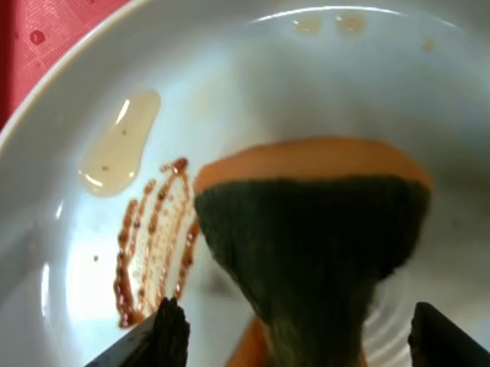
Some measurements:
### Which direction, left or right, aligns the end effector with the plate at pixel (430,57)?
It's right for the plate at pixel (430,57).

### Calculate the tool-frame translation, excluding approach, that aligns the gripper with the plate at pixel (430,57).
It's 3.6 centimeters to the right and 5.6 centimeters up in the gripper's frame.

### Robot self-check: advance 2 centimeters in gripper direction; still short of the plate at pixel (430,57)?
Yes.

